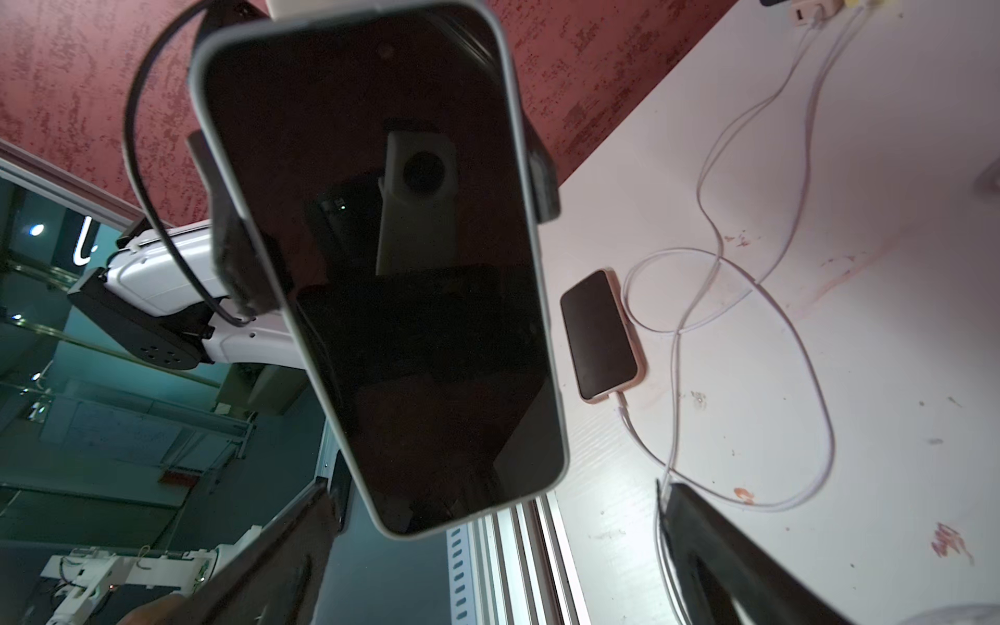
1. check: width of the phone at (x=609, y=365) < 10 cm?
Yes.
